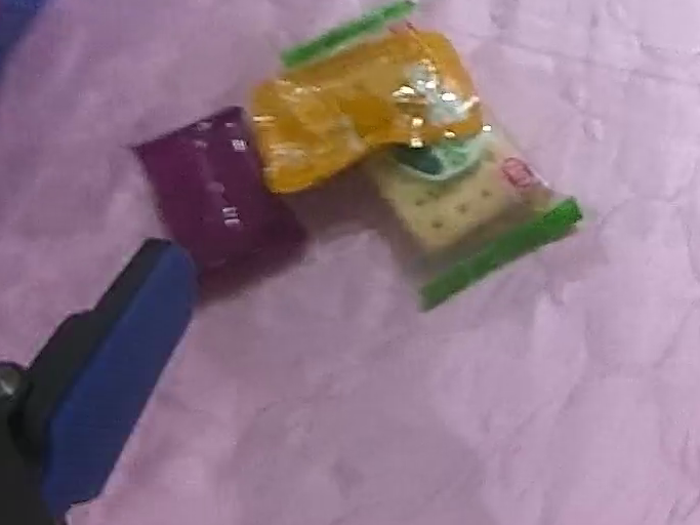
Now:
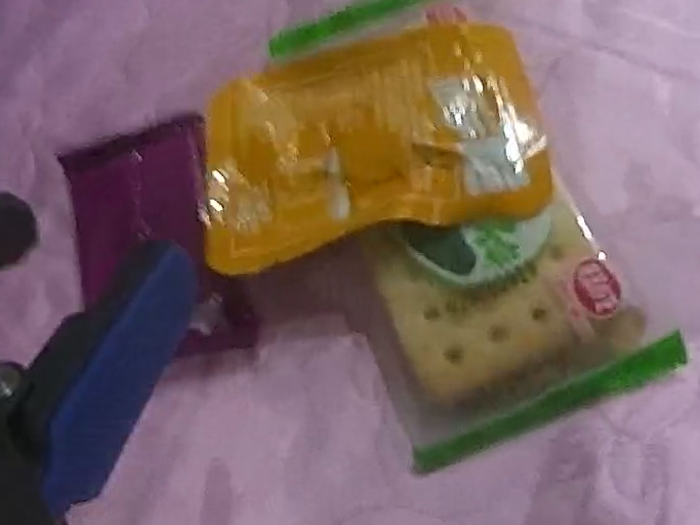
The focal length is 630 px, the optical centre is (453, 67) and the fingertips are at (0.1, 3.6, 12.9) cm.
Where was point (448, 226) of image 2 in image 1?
[423, 146]
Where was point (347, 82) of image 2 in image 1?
[345, 73]
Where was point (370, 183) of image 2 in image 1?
[370, 128]
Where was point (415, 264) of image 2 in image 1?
[405, 173]
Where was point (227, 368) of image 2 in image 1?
[282, 265]
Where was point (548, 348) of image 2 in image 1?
[494, 211]
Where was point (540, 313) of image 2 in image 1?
[486, 192]
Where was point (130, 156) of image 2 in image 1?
[192, 142]
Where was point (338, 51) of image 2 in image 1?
[334, 57]
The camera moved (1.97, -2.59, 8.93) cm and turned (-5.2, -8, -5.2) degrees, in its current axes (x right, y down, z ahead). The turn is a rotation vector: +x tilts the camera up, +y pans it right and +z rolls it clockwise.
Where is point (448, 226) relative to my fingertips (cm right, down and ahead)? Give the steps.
In image 1: (423, 146)
Lens distortion: small
Corrected for the turn = (423, 146) rotated by (5.2, 8, 5.2) degrees = (507, 89)
Disparity in y = 89 - 226 = -137 px
Pixels from centre = 89 - 67 = 22 px
Depth = (focal length × move down - pixels from centre × move ahead) / disparity = (630 × (-2.59) - 22 × 8.93) / (-137) = (-1631.7 - 196.46) / (-137) = -1828.16 / (-137) = 13.3 cm
Right of the camera = (x - centre x) × depth / focal length = (448 - 453) × 13.3 / 630 = -0.1 cm
Down from the camera = (y - centre y) × depth / focal length = (226 - 67) × 13.3 / 630 = 3.4 cm
From the fingertips = (right, down, depth) - fingertips = (-0.1, 3.4, 13.3) - (0.1, 3.6, 12.9) = (-0.2, -0.2, 0.4) cm
Between the fingers? maybe
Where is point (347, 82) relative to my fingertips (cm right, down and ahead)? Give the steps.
In image 1: (345, 73)
Lens distortion: small
Corrected for the turn = (345, 73) rotated by (5.2, 8, 5.2) degrees = (436, 10)
Disparity in x = 436 - 347 = 89 px
Pixels from centre = 436 - 453 = -17 px
Depth = (focal length × move right - pixels from centre × move ahead) / disparity = (630 × 1.97 - (-17) × 8.93) / 89 = (1241.1 - (-151.81)) / 89 = 1392.91 / 89 = 15.7 cm
Right of the camera = (x - centre x) × depth / focal length = (347 - 453) × 15.7 / 630 = -2.6 cm
Down from the camera = (y - centre y) × depth / focal length = (82 - 67) × 15.7 / 630 = 0.4 cm
From the fingertips = (right, down, depth) - fingertips = (-2.6, 0.4, 15.7) - (0.1, 3.6, 12.9) = (-2.7, -3.2, 2.8) cm
Between the fingers? no
